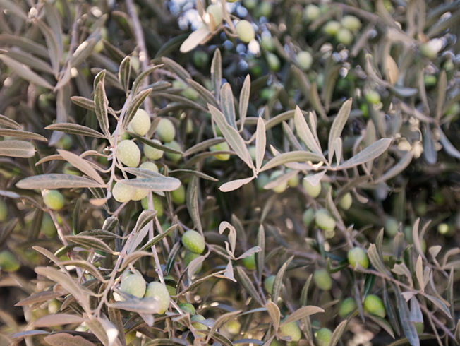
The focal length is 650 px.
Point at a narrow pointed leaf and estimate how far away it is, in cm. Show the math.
Position in the image: (338, 127)
Edge pixels: (329, 163), (348, 99)
Size in the image = √((348 − 329)² + (163 − 99)²) = 67 px
Physical size ≈ 4.8 cm
Depth = focal length × physical size ÷ size in the image = 650 × 4.8 ÷ 67 = 46.6 cm
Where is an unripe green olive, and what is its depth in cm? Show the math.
Position in the image: (158, 295)
Edge pixels: (150, 282), (166, 309)
Size in the image = √((166 − 150)² + (309 − 282)²) = 31 px
Physical size ≈ 1.9 cm
Depth = focal length × physical size ÷ size in the image = 650 × 1.9 ÷ 31 = 39.8 cm
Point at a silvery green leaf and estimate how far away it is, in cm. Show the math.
Position in the image: (56, 181)
Edge pixels: (17, 182), (99, 184)
Size in the image = √((99 − 17)² + (184 − 182)²) = 82 px
Physical size ≈ 4.9 cm
Depth = focal length × physical size ÷ size in the image = 650 × 4.9 ÷ 82 = 38.8 cm
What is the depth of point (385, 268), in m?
0.50
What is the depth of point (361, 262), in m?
0.52
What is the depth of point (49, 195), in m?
0.51
